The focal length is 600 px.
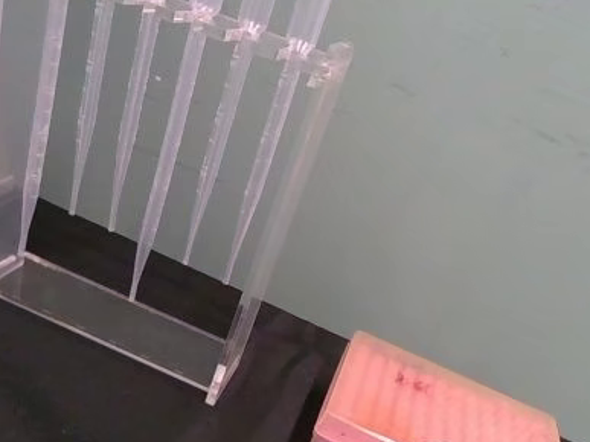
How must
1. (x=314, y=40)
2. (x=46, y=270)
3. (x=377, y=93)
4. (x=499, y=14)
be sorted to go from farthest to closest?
(x=377, y=93), (x=499, y=14), (x=46, y=270), (x=314, y=40)

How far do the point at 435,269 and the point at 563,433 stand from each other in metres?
0.27

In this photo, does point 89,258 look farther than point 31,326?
Yes

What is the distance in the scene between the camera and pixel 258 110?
0.71 metres

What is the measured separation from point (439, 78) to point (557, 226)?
19.9cm

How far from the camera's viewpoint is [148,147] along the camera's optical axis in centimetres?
76.4

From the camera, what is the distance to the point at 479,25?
1.988 ft

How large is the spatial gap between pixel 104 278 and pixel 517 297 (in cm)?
49.3

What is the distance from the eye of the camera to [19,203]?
32.3cm

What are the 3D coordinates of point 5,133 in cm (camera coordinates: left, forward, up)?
(14.5, 29.5, 4.4)

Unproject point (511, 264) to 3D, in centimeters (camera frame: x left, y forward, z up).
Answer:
(-23.9, 67.9, -4.9)

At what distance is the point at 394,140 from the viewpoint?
2.195 ft

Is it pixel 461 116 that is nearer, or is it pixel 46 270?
pixel 46 270

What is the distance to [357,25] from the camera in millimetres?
640

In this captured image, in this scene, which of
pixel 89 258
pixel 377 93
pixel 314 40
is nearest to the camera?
pixel 314 40

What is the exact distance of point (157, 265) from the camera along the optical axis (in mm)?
402

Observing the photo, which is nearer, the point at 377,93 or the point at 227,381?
the point at 227,381

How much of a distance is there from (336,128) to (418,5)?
148mm

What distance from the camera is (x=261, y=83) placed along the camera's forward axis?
2.277ft

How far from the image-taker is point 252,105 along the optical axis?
70.6 cm

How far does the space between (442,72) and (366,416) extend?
0.45 m

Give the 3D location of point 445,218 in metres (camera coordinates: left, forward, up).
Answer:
(-0.166, 0.682, 0.001)

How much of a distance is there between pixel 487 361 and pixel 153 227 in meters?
0.55
